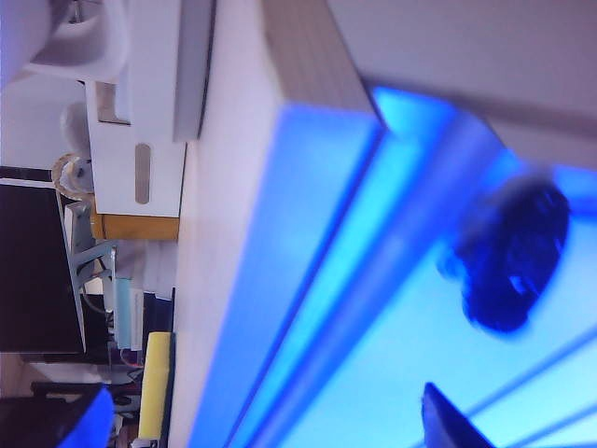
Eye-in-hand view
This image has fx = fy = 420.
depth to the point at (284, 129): 9.7 cm
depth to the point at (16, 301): 81.7 cm
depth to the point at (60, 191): 63.1 cm
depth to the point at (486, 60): 13.9 cm
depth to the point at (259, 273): 13.5 cm
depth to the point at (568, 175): 11.9 cm
